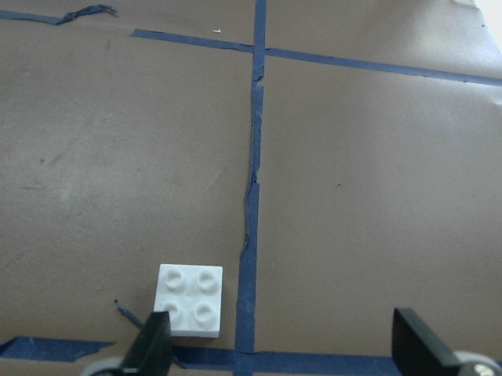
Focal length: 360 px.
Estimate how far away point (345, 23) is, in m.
0.344
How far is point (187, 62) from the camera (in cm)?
29.0
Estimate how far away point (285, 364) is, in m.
0.187
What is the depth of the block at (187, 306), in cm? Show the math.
True span ≈ 3.3 cm
Opposite edges: (186, 336), (189, 264)
Span in the image = sqrt((189 - 186)^2 + (336 - 264)^2) = 72 px
Depth = focal length * true span / span in the image = 360 * 3.3 / 72 = 16.5 cm
